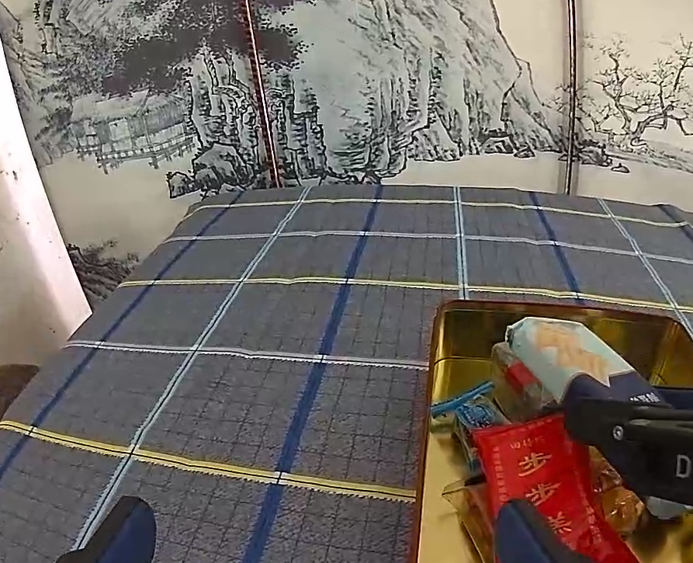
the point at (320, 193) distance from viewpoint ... 67 cm.
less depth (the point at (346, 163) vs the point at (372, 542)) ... The point at (372, 542).
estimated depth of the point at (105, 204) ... 85 cm.
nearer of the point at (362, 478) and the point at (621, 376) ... The point at (621, 376).
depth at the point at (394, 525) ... 22 cm.
